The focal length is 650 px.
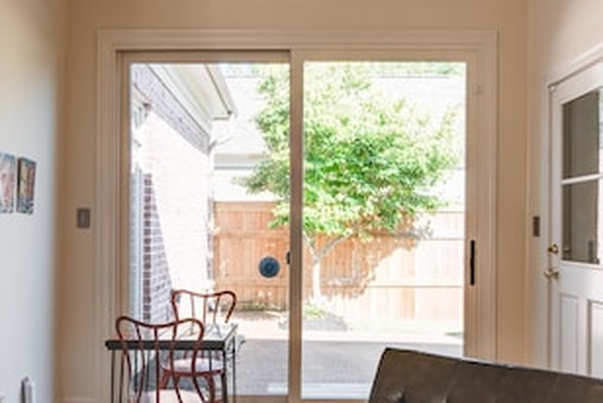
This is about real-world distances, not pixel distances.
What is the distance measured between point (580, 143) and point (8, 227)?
3.09 meters

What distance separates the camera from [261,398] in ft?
14.3

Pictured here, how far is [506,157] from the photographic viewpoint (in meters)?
4.18

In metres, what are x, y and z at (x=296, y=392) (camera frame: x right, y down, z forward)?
(-0.02, 1.27, 4.27)

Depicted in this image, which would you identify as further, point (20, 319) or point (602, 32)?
point (20, 319)

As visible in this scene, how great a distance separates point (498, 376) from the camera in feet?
5.58

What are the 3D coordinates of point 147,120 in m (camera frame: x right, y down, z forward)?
(-1.03, -0.55, 4.55)

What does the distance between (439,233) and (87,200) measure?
2331 mm

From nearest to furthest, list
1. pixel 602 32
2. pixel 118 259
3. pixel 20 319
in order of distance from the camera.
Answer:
pixel 602 32
pixel 20 319
pixel 118 259

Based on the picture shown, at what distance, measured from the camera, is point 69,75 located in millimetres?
4423

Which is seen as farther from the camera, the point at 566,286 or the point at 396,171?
the point at 396,171

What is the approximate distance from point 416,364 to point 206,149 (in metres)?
2.95

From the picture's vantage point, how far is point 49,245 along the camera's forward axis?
13.6ft

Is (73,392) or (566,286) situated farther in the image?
(73,392)

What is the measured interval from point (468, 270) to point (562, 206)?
2.64 feet

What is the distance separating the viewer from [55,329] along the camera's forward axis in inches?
168

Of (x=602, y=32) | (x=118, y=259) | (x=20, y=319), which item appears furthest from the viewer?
(x=118, y=259)

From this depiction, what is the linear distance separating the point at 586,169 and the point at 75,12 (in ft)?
11.0

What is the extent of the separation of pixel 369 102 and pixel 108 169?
5.80 feet

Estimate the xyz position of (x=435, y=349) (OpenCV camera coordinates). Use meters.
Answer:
(0.91, 1.00, 4.27)

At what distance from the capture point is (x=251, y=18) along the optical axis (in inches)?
170

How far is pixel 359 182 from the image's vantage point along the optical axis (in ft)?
14.1

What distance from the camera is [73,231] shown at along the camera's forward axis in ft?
14.3
